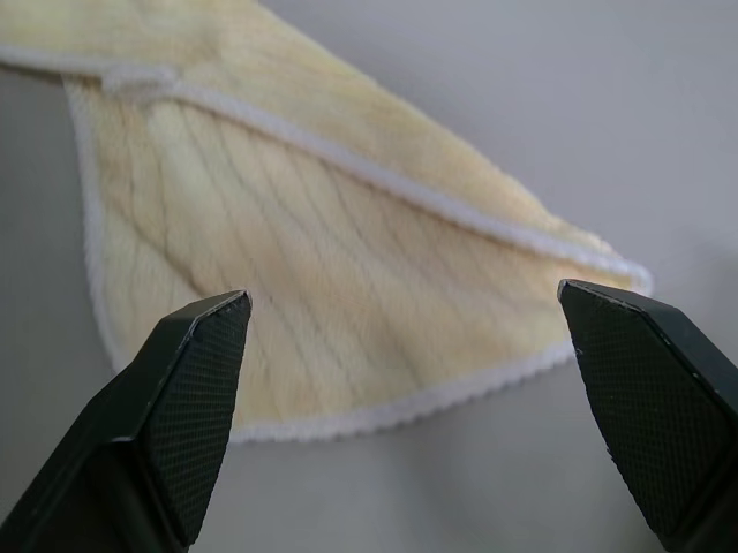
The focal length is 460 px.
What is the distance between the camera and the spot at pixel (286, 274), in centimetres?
18 cm
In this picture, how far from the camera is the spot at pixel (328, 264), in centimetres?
18 cm
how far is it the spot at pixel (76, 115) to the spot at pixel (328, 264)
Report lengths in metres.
0.15 m
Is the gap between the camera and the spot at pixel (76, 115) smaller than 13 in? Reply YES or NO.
YES
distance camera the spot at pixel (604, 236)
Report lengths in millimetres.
200 mm
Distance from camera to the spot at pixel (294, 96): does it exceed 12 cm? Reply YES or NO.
YES
